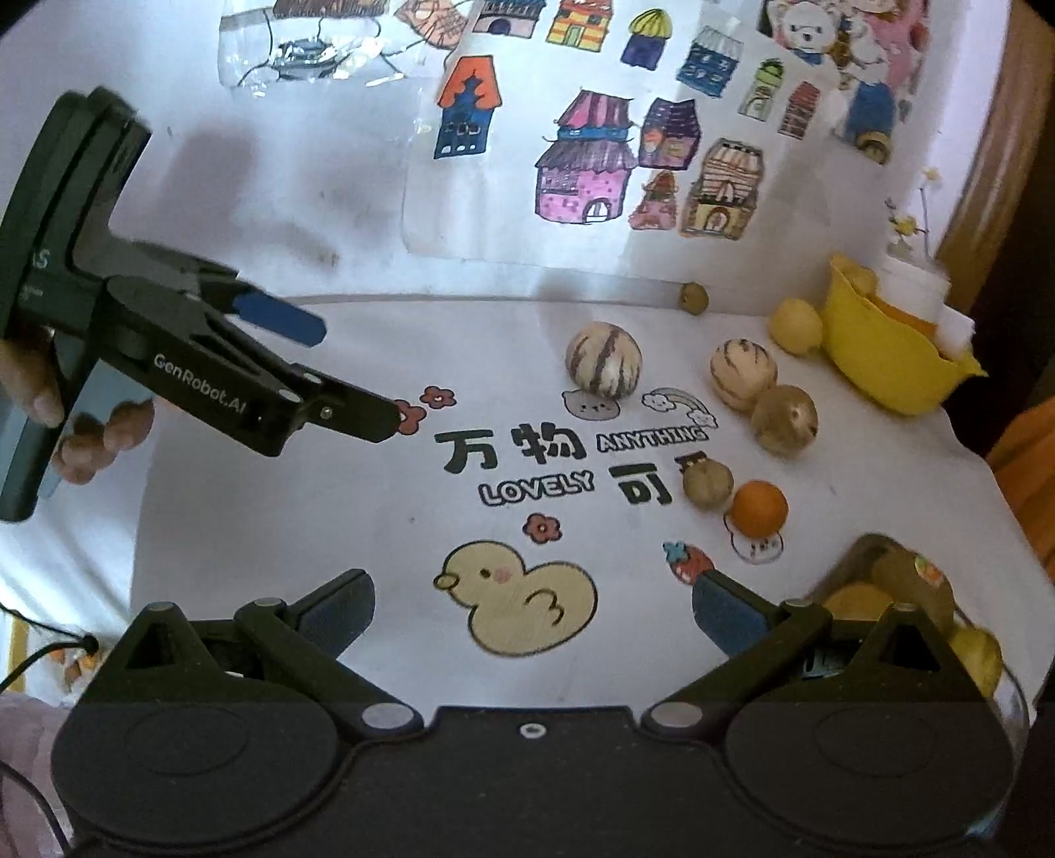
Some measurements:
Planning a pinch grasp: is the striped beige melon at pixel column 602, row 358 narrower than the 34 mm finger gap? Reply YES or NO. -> NO
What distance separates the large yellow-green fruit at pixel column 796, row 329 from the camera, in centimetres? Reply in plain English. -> The depth of the large yellow-green fruit at pixel column 796, row 329 is 43 cm.
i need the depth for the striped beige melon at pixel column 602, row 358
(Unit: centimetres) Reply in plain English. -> The estimated depth of the striped beige melon at pixel column 602, row 358 from the camera is 31 cm.
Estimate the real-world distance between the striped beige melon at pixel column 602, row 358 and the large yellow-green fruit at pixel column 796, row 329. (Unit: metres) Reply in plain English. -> As the crow flies, the striped beige melon at pixel column 602, row 358 to the large yellow-green fruit at pixel column 796, row 329 is 0.26 m.
